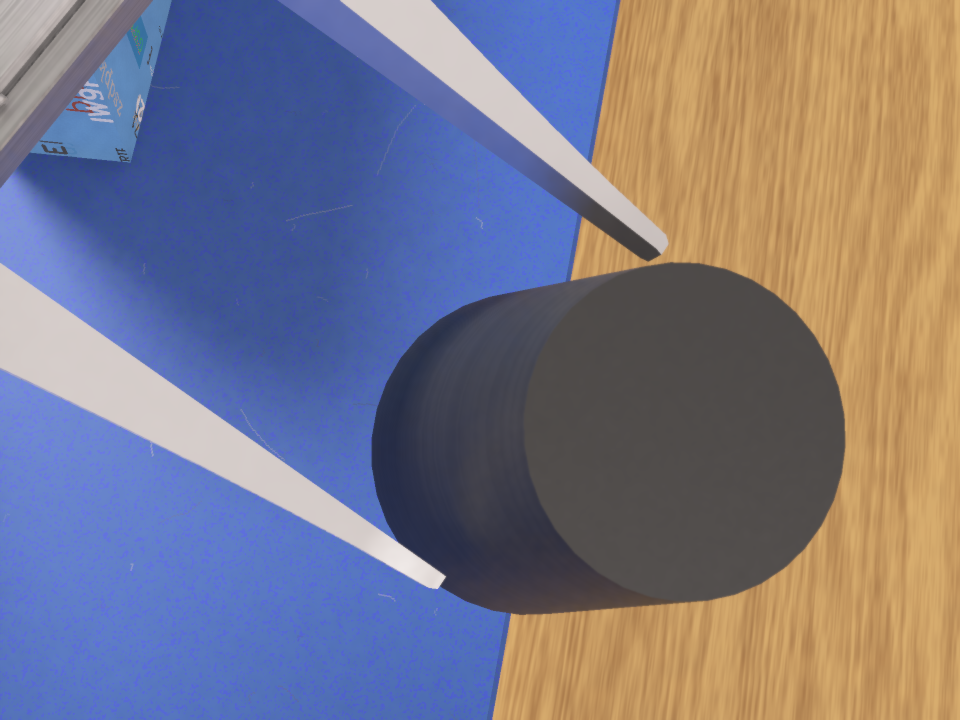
<question>What distance is the cup near column 611, row 442 from the camera at in centimetres? Use a full sentence.</question>
<answer>The camera sees the cup near column 611, row 442 at a depth of 21.3 cm.</answer>
<question>Guess how far pixel column 54, row 284 is from the lens. Measure in centimetres. Use a full sentence.</question>
<answer>From where the picture was taken, pixel column 54, row 284 is about 52.6 cm away.</answer>
<question>How much further from the lens than pixel column 737, row 687 is pixel column 890, row 264 in centimetres? Use a full sentence.</question>
<answer>The camera's distance to pixel column 890, row 264 is greater than its distance to pixel column 737, row 687 by 22.2 cm.</answer>
